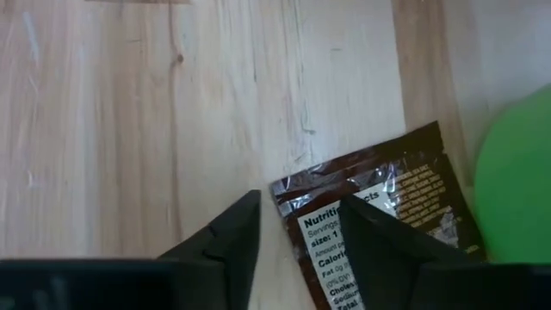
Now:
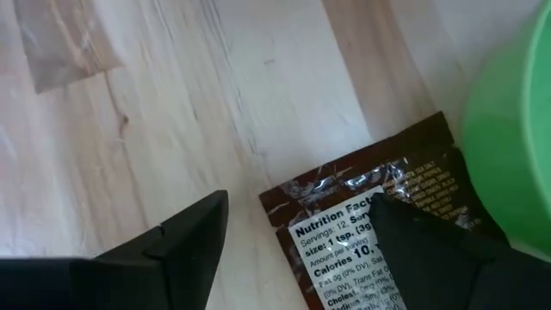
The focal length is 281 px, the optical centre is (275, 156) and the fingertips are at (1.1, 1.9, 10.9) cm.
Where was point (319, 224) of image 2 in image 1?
[326, 216]
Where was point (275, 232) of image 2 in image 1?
[285, 221]
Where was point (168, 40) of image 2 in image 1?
out of view
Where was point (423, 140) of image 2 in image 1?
[424, 146]
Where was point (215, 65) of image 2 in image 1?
[285, 34]
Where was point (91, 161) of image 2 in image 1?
[129, 89]
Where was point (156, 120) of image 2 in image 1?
[212, 68]
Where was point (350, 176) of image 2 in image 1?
[357, 172]
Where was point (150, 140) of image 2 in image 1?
[200, 87]
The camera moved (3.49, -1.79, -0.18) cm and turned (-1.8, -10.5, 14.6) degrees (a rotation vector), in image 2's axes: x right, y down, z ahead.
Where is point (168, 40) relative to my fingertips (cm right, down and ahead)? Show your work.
In image 1: out of view, so can't triangulate
Estimated depth ≈ 11.2 cm
Right of the camera = (x - centre x) * depth / focal length = (168 - 275) * 11.2 / 281 = -4.3 cm
Down from the camera = (y - centre y) * depth / focal length = (40 - 156) * 11.2 / 281 = -4.6 cm
From the fingertips = (right, down, depth) - fingertips = (-4.3, -4.6, 11.2) - (1.1, 1.9, 10.9) = (-5.4, -6.5, 0.3) cm
If I closed now, would that point be between the fingertips? no
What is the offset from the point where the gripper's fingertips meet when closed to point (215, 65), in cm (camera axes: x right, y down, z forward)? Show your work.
In image 1: (285, 34)
Lens distortion: small
Without the rotation = (285, 34) rotated by (1.8, 10.5, -14.6) degrees = (304, 17)
Disparity in x = 304 - 215 = 89 px
Pixels from centre = 304 - 275 = 29 px
Depth = (focal length * move right - pixels from centre * move ahead) / disparity = (281 * 3.49 - 29 * (-0.18)) / 89 = (980.69 - (-5.22)) / 89 = 985.91 / 89 = 11.1 cm
Right of the camera = (x - centre x) * depth / focal length = (215 - 275) * 11.1 / 281 = -2.4 cm
Down from the camera = (y - centre y) * depth / focal length = (65 - 156) * 11.1 / 281 = -3.6 cm
From the fingertips = (right, down, depth) - fingertips = (-2.4, -3.6, 11.1) - (1.1, 1.9, 10.9) = (-3.5, -5.5, 0.2) cm
If I closed now, would that point be between the fingertips? no
